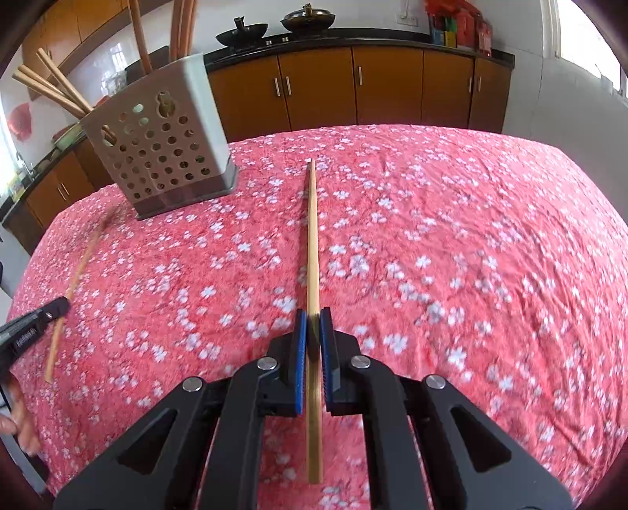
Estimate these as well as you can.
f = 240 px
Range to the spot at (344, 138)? 29 cm.
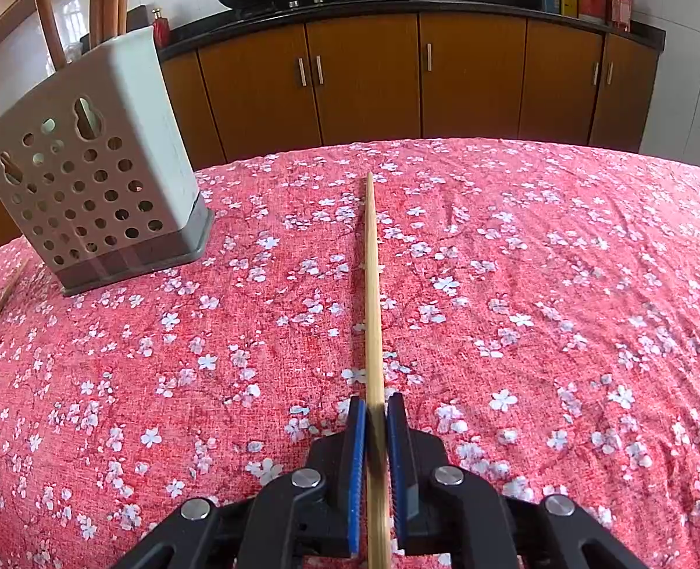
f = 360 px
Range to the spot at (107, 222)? 18 cm.
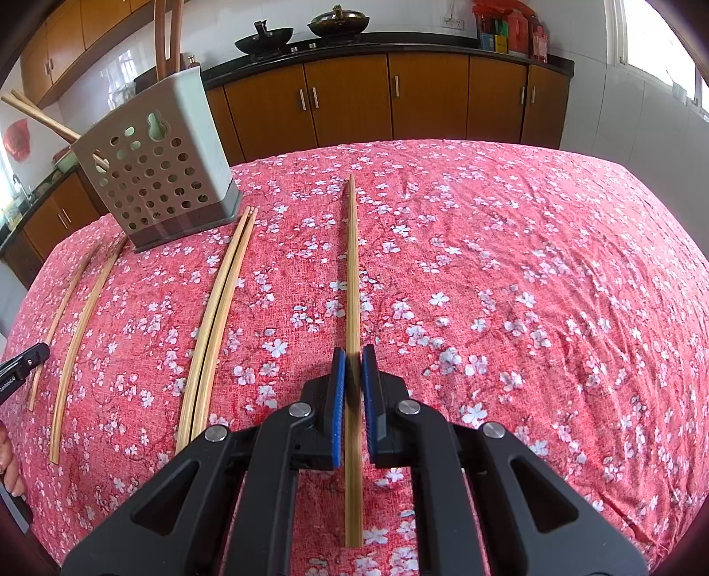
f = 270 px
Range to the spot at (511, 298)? 14 cm.
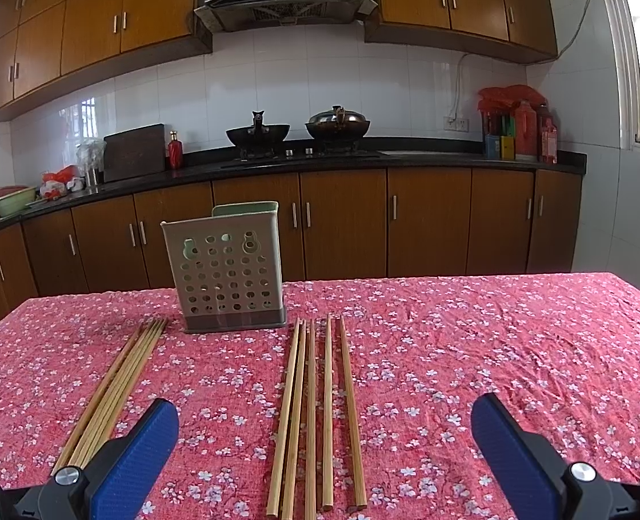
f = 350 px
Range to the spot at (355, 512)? 18 cm.
